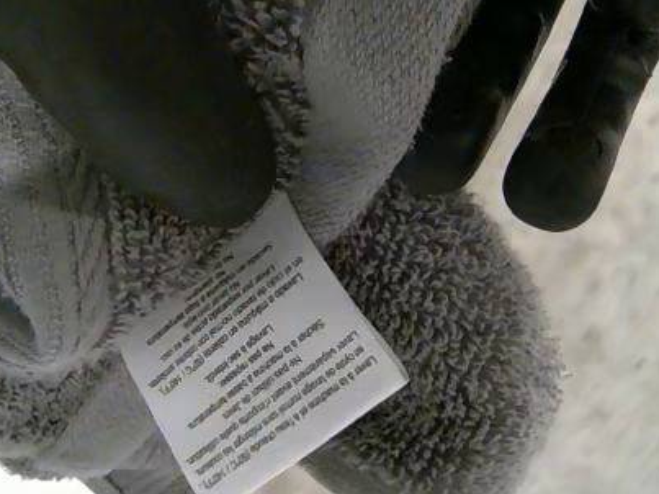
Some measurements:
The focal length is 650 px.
The estimated depth of the point at (607, 255) from the camera is 60.2 centimetres.
Measured from the camera, the point at (560, 249) is 61.7 centimetres away.
In this image, the depth of the point at (632, 457) is roughly 55.8 centimetres.
The point at (628, 174) sits 61.1 centimetres from the camera.
The camera's distance to the point at (656, 280) comes out to 58.3 centimetres.
In this image, the depth of the point at (607, 362) is roughly 58.2 centimetres.
The direct distance between the point at (560, 249) and the point at (656, 280) works out to 9.0 centimetres.
Measured from the camera, the point at (636, 491) is 55.1 centimetres away.
